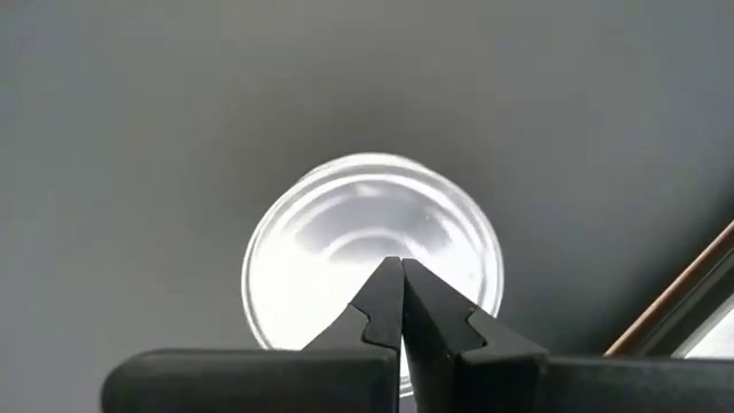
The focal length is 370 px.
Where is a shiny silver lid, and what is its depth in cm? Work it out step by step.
Pixel: (371, 208)
Opposite edges: (244, 266), (489, 223)
Size in the image = √((489 - 244)² + (266 - 223)²) = 249 px
True size ≈ 10.0 cm
Depth = focal length × true size / size in the image = 370 × 10.0 / 249 = 14.9 cm
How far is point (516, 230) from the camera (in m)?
0.155
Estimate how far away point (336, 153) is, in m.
0.145
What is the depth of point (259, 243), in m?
0.148
